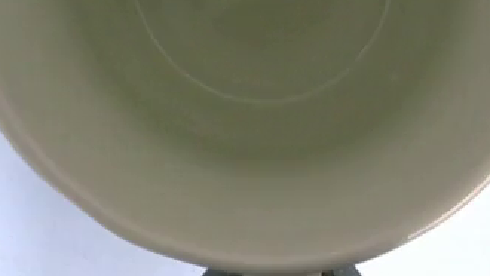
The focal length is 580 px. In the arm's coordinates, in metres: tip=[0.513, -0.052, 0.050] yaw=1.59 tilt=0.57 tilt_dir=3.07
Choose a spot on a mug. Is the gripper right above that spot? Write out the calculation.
Mug: at (275, 137)
Going straight down, the gripper lands at: (281, 254)
Offset right in the image ≈ -0.001 m
Offset up in the image ≈ 0.035 m
Image right, in the arm's axes = (cos(yaw), sin(yaw)) = (cos(1.59), sin(1.59)) = (-0.019, 1.000)
Image up, in the arm's axes = (-sin(yaw), cos(yaw)) = (-1.000, -0.019)
Move = offset right × image right + offset up × image up = -0.001 × (-0.019, 1.000) + 0.035 × (-1.000, -0.019) = (-0.035, -0.002) m
New position = tip + move = (0.513, -0.052) + (-0.035, -0.002) = (0.478, -0.054) m
Length of the move = √((-0.035)² + (-0.002)²) = 0.035 m
Lined up (within 0.02 m)? 0.035 ≥ 0.02, so no
